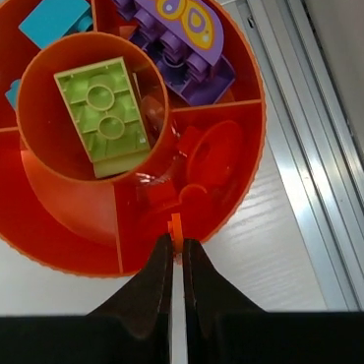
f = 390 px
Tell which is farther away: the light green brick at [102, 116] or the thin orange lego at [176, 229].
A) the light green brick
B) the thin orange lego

A)

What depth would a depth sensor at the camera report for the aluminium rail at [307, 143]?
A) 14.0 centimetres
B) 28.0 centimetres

B)

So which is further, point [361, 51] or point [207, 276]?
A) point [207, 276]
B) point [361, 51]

B)

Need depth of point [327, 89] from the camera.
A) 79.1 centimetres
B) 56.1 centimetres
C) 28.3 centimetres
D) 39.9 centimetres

C)

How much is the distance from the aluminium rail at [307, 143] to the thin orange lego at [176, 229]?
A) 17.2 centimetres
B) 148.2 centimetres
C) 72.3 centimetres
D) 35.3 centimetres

A)

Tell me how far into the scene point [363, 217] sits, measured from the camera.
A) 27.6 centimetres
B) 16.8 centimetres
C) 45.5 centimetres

A)

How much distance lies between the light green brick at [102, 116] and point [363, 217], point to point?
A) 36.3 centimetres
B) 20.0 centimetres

B)

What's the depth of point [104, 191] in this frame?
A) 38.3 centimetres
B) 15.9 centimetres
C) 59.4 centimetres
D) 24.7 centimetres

D)

